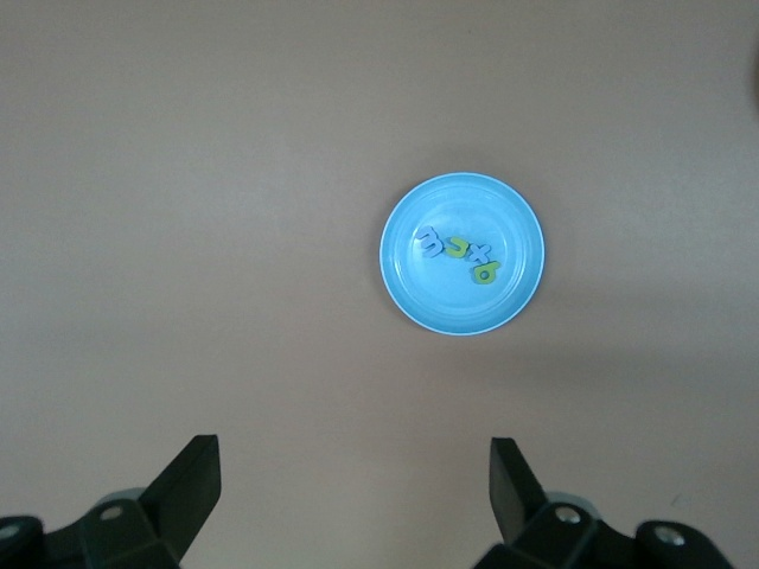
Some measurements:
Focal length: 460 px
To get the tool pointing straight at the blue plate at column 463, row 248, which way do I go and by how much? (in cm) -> right by 11.0 cm, up by 7.7 cm
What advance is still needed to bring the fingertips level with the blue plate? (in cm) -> around 42.2 cm
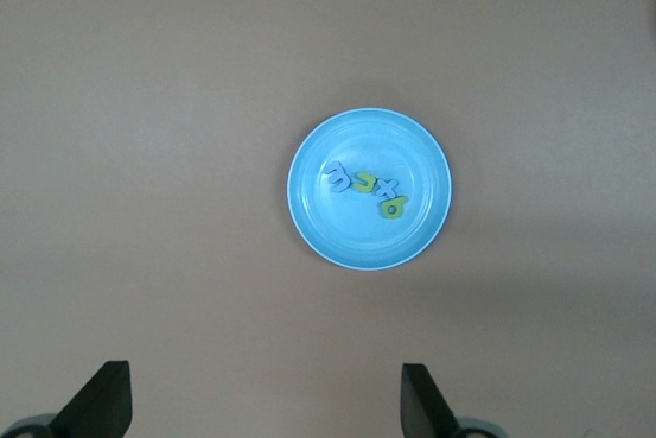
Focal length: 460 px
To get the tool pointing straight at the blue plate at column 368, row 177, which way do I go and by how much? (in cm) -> right by 10.2 cm, up by 7.3 cm
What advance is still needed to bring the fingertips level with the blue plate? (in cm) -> around 42.2 cm
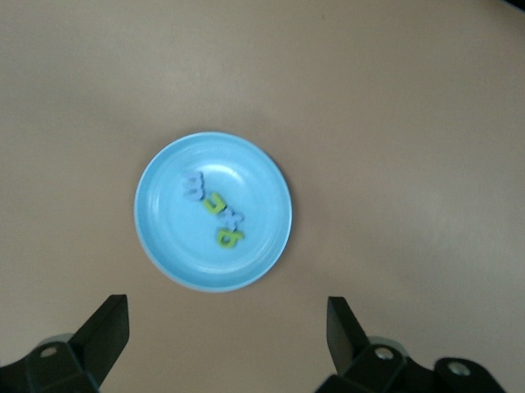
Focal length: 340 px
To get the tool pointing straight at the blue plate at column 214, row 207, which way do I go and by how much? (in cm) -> left by 3.4 cm, up by 1.3 cm
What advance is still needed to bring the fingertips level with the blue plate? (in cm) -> around 27.1 cm
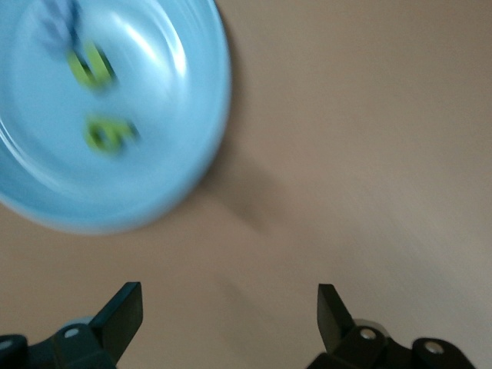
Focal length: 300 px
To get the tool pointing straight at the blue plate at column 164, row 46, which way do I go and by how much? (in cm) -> left by 4.5 cm, up by 15.2 cm
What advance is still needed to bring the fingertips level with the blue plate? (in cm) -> around 4.5 cm
